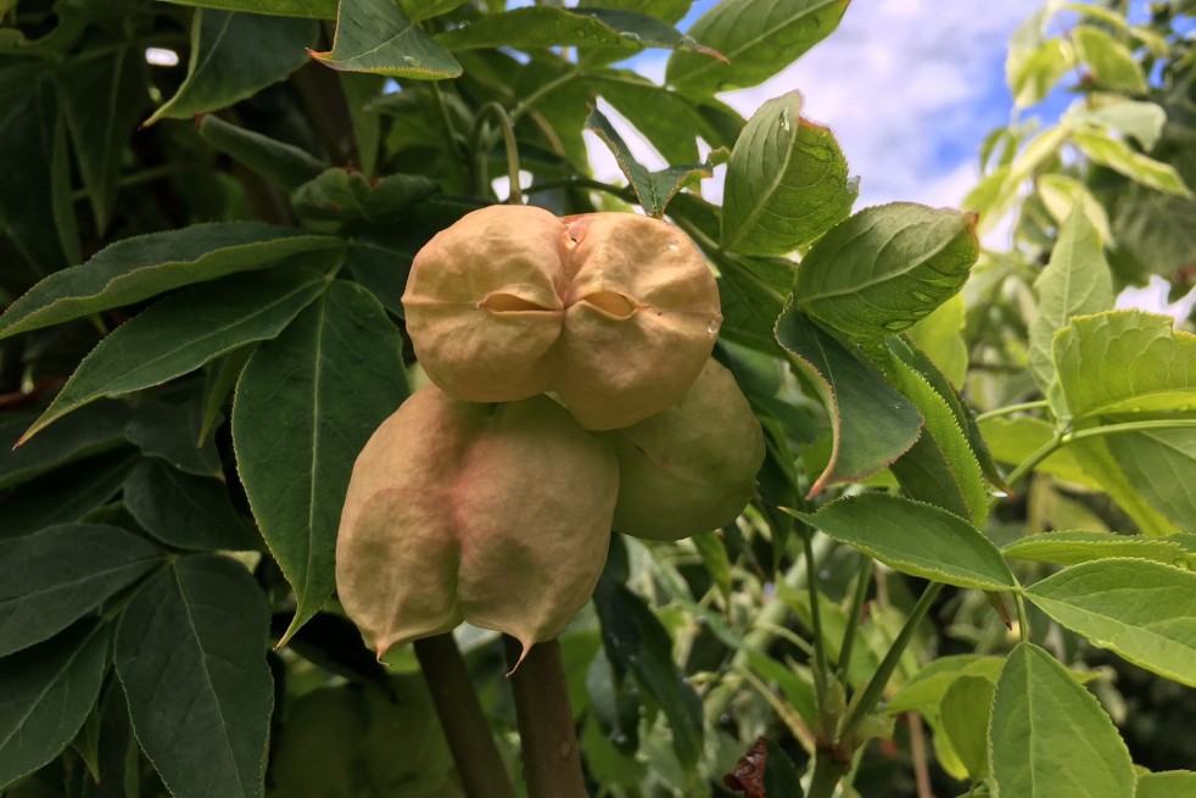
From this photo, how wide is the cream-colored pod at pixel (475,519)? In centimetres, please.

3 centimetres

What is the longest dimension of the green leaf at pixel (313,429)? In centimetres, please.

4 centimetres

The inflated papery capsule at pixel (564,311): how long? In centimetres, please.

3 centimetres

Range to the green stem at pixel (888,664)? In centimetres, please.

20 centimetres

